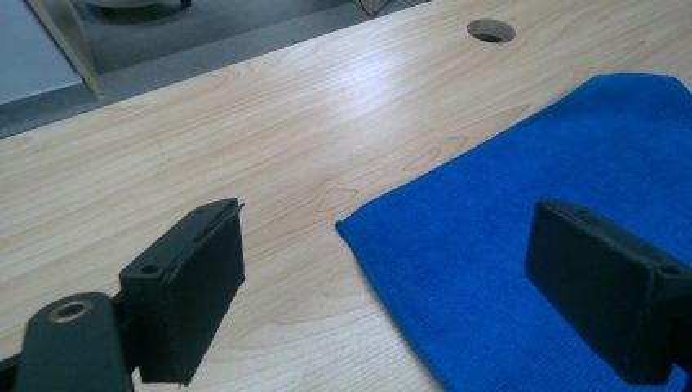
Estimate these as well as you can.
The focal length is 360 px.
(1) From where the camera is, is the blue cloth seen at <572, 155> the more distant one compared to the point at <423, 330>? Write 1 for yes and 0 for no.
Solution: 1
